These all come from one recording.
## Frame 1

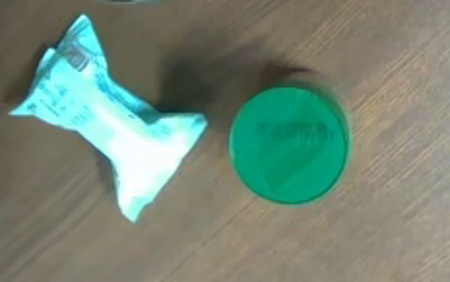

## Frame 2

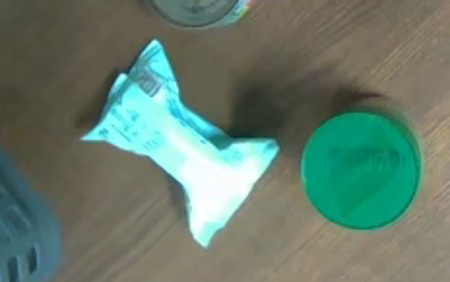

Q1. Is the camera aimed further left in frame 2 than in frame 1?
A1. yes

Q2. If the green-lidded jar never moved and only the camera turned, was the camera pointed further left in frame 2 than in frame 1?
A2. yes

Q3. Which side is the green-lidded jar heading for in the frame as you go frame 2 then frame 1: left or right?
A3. left

